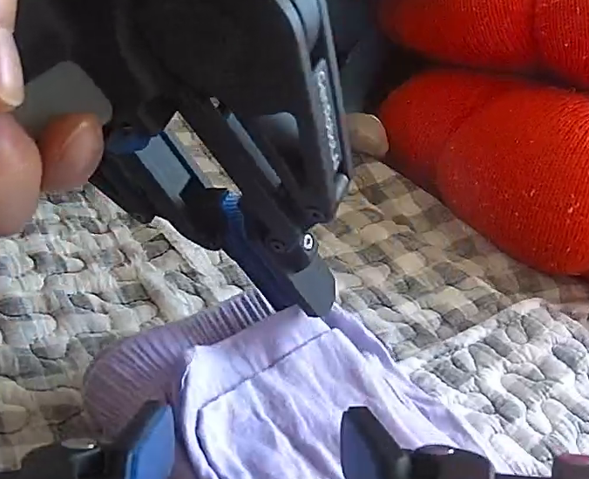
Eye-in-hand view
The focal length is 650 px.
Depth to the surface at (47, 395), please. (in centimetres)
roughly 23 centimeters

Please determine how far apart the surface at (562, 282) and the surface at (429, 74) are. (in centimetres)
roughly 20 centimeters

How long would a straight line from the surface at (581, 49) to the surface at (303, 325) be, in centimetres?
roughly 31 centimeters

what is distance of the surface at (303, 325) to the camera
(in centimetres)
roughly 25 centimeters

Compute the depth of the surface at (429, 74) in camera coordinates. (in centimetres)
roughly 52 centimeters

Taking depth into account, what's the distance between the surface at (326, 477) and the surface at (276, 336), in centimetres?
roughly 6 centimeters

